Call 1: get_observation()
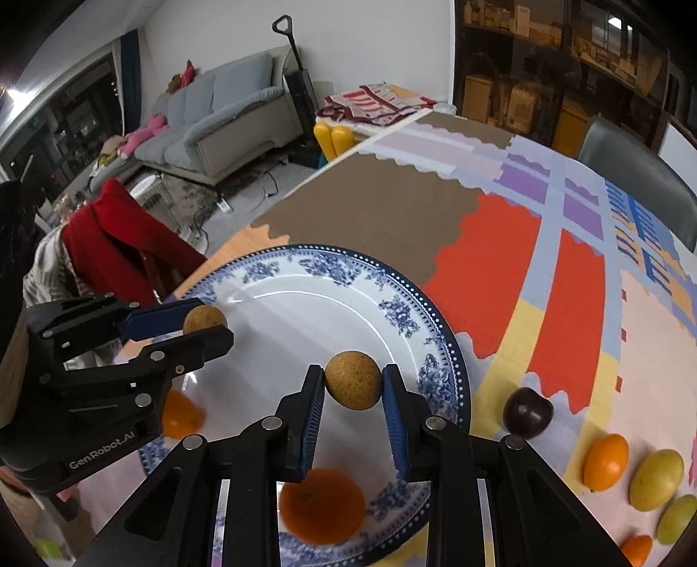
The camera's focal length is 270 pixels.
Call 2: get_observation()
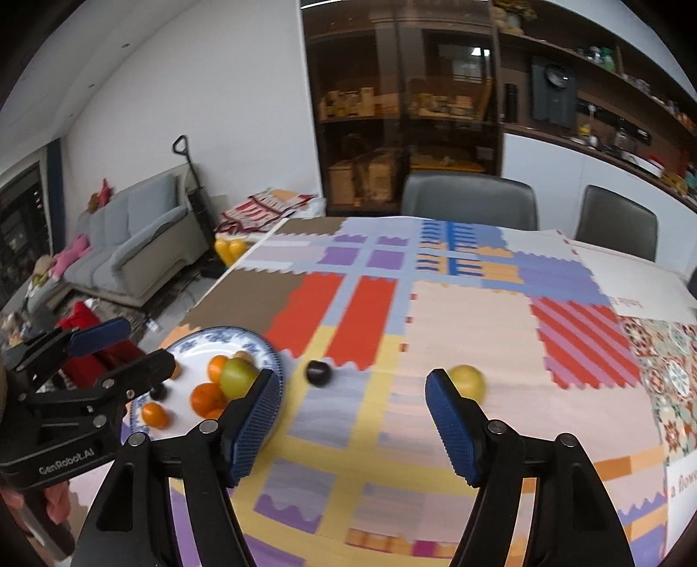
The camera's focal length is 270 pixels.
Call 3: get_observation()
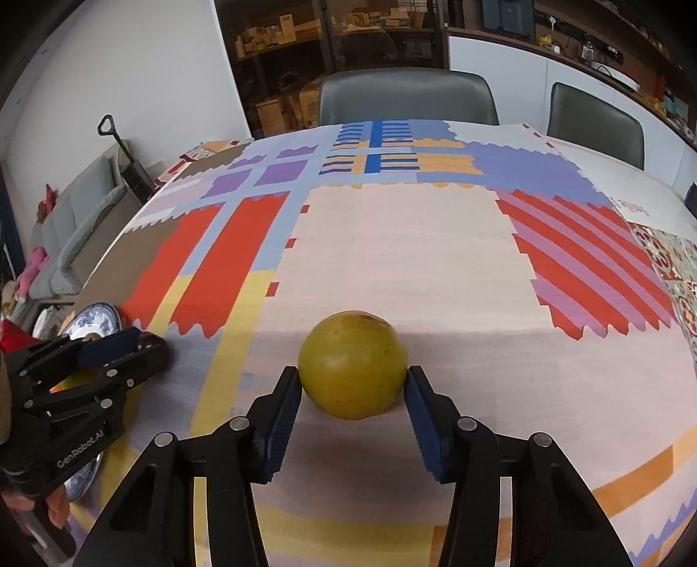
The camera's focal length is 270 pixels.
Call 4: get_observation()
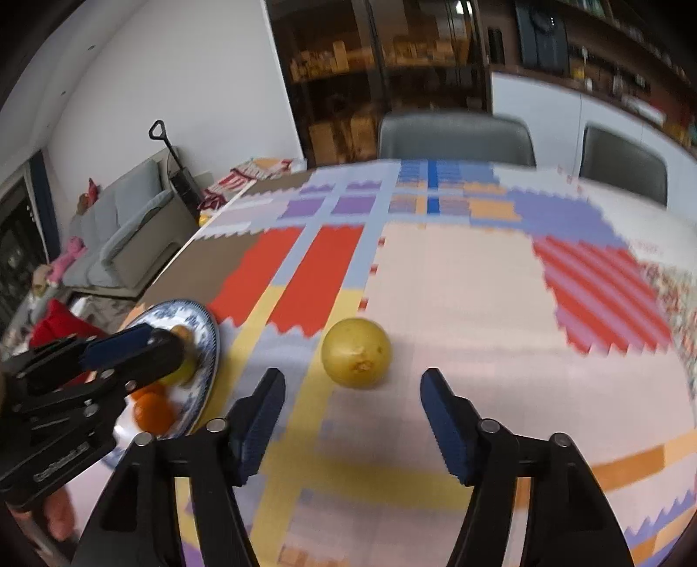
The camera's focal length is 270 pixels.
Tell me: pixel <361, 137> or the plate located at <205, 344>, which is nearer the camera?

the plate located at <205, 344>

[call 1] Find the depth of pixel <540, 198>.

239 millimeters

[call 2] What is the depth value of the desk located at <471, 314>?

348 millimeters

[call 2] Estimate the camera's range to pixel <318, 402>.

265 millimeters

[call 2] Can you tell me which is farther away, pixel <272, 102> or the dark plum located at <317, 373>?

pixel <272, 102>

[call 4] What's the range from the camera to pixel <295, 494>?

142 millimeters

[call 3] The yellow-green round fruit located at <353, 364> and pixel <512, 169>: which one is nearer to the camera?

the yellow-green round fruit located at <353, 364>

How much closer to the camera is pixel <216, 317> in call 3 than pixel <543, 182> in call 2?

652 millimeters

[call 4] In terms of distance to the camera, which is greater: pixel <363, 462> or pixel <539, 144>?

pixel <539, 144>

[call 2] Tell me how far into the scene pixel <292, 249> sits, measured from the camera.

538 millimeters

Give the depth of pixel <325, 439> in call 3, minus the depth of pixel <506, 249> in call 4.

-149 millimeters

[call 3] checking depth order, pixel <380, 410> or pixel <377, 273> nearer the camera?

pixel <380, 410>

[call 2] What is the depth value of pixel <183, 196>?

1674 millimeters

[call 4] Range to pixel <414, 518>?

121 millimeters

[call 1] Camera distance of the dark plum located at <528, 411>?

110 millimeters

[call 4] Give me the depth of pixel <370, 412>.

177 millimeters

